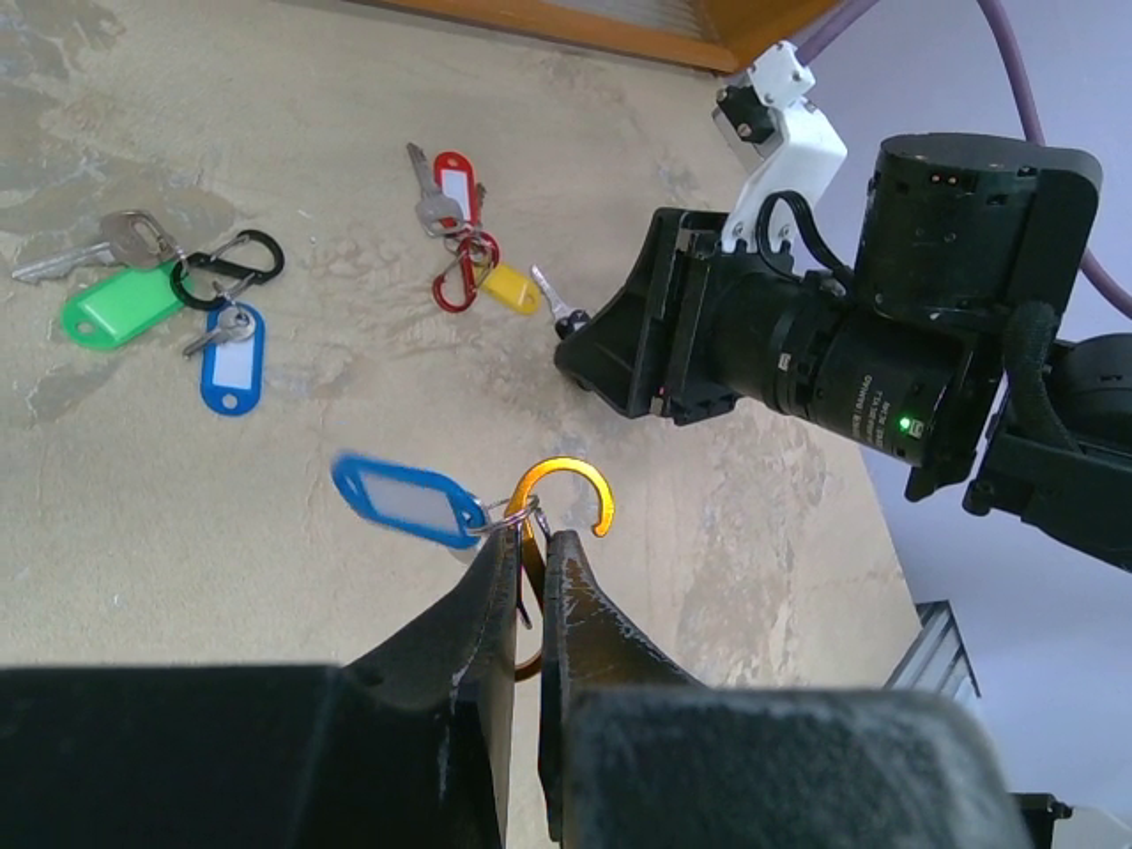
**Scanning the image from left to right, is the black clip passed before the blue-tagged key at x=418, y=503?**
yes

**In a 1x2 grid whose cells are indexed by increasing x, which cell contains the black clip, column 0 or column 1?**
column 0

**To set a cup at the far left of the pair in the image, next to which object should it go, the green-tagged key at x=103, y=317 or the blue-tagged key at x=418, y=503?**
the green-tagged key

